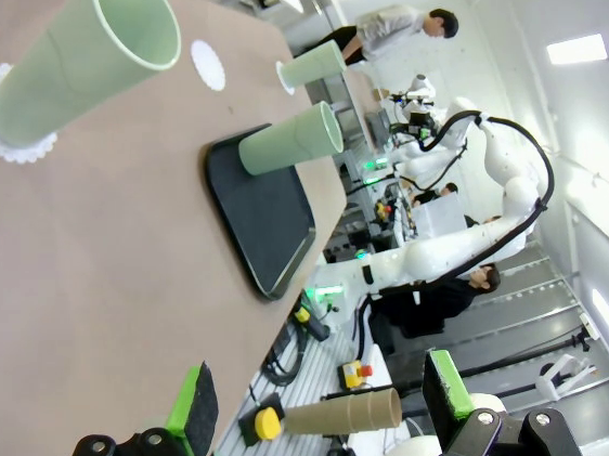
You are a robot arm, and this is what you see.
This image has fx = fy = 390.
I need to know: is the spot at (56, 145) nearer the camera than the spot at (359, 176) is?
Yep.

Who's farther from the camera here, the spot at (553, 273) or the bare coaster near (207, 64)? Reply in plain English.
It's the spot at (553, 273).

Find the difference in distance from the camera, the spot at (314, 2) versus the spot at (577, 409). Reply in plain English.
That's about 114 centimeters.

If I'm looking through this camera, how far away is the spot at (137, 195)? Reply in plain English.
It's 40 centimeters away.

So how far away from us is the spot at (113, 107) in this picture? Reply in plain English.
39 centimeters from the camera.

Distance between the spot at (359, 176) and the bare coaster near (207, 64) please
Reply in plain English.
Estimated: 195 centimeters.

